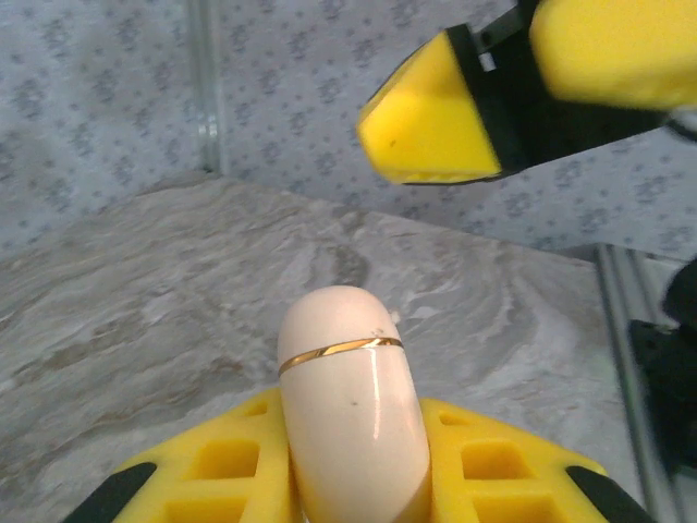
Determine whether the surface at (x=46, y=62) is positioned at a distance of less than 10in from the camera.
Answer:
No
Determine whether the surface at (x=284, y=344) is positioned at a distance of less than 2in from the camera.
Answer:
No
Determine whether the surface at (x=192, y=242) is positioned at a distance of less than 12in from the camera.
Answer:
No
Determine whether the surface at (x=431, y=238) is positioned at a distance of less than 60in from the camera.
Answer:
Yes
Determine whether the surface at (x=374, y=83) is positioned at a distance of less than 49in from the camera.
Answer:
Yes
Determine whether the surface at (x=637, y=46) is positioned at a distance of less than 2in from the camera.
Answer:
No
